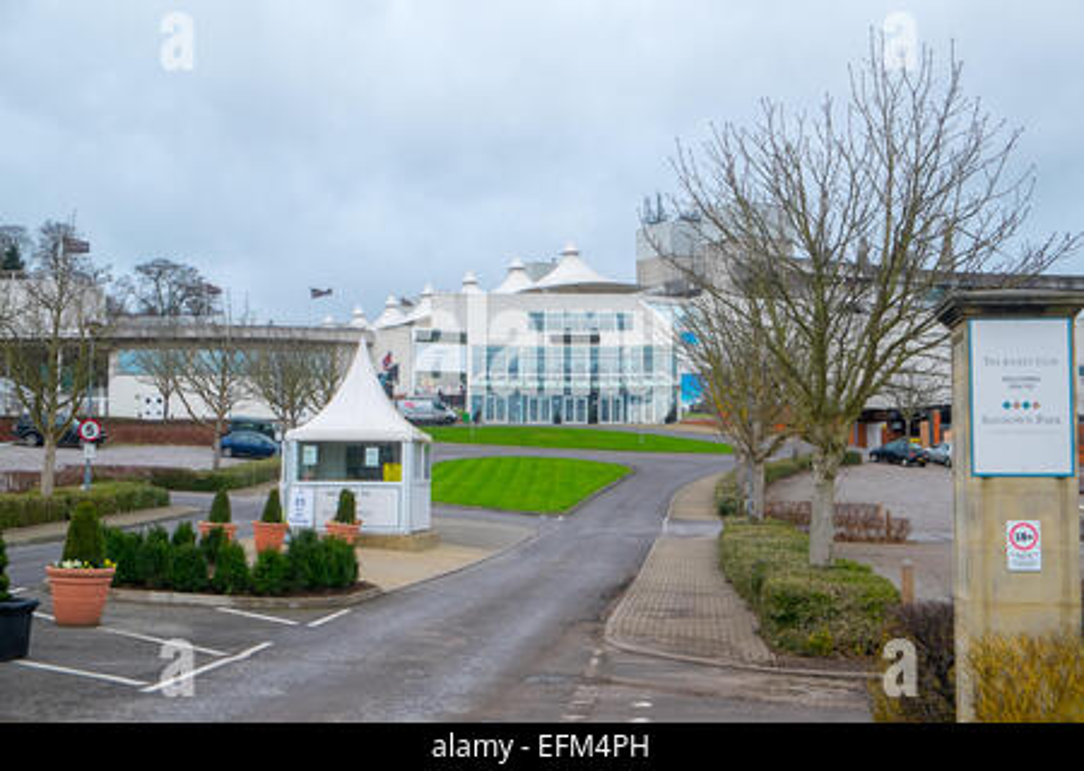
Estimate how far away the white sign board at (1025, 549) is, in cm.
780.3
